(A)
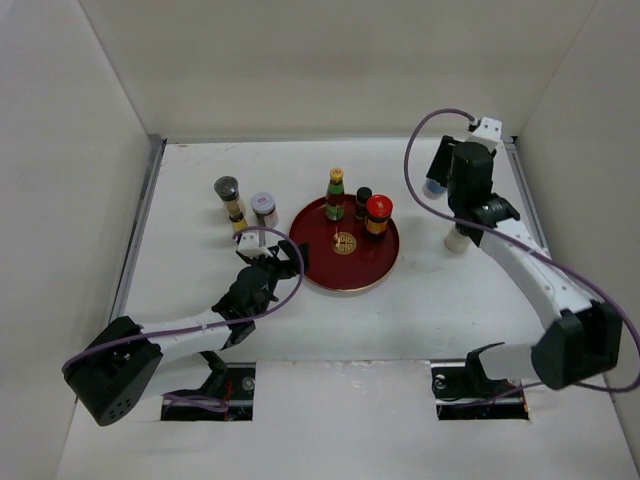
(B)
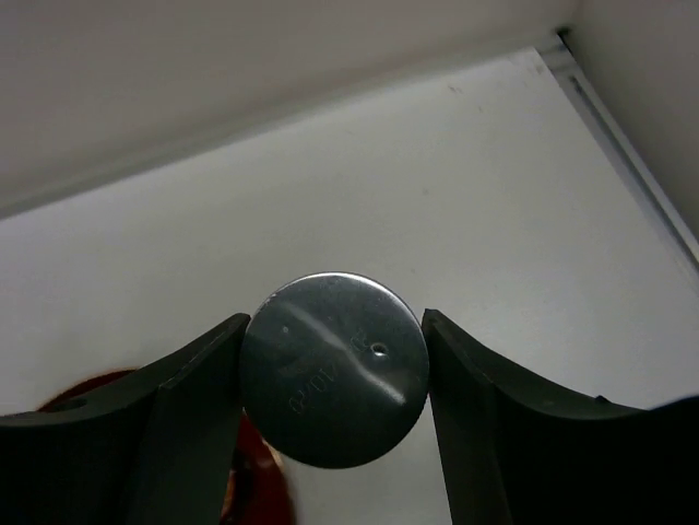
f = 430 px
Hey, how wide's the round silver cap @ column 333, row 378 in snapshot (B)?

Roughly 5.2 cm.

